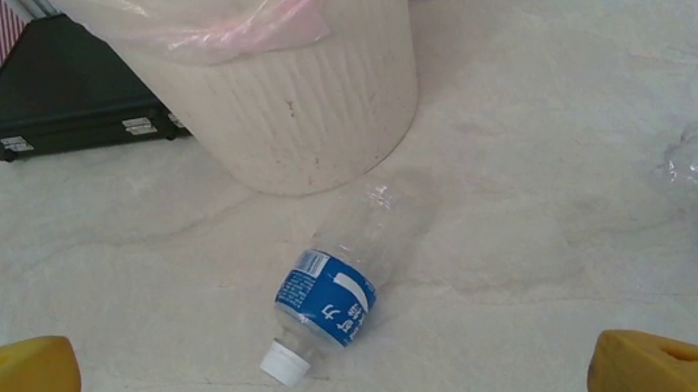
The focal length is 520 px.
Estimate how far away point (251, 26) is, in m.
0.297
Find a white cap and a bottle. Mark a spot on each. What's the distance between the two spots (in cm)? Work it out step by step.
White cap: at (282, 363), depth ≈ 34.9 cm
Bottle: at (326, 298), depth ≈ 34.9 cm
Gap across the image ≈ 5.3 cm
Depth gap = 34.9 - 34.9 = 0.0 cm
Total distance = √(gap across the image² + depth gap²) = √(5.3² + 0.0²) = 5.3 cm
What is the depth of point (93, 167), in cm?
58.9
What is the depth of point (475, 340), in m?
0.363
